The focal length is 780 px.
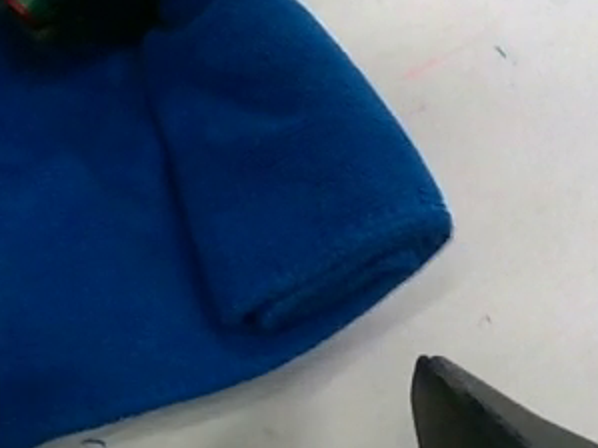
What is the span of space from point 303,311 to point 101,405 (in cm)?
4.9

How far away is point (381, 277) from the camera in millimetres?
172

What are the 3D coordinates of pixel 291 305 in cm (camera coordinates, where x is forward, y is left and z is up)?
(16.8, 0.2, -1.8)

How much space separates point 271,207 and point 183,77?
0.040m

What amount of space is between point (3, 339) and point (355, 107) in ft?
0.294

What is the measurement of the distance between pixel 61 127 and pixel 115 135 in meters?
0.013

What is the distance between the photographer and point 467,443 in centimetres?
11.7

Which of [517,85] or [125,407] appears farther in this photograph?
[517,85]

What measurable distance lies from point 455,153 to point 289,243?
0.094 m

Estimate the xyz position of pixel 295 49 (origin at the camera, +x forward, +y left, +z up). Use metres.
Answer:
(0.168, 0.001, 0.037)

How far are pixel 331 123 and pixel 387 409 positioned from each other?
7.8cm

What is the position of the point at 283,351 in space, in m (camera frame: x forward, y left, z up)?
(0.181, 0.004, -0.030)

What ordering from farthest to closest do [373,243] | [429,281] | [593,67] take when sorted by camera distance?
[593,67] > [429,281] > [373,243]

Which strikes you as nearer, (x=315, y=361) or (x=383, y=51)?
(x=315, y=361)

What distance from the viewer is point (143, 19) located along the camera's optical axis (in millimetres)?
189

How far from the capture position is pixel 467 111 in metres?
0.250

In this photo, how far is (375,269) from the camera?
0.550 feet

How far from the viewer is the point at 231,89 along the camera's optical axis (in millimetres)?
175

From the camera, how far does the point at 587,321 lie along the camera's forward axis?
230 mm

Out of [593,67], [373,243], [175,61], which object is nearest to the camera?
[373,243]

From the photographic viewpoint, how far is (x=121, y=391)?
0.169 meters

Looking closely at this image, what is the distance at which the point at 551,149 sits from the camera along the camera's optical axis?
0.254 m

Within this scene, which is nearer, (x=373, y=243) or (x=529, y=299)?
(x=373, y=243)
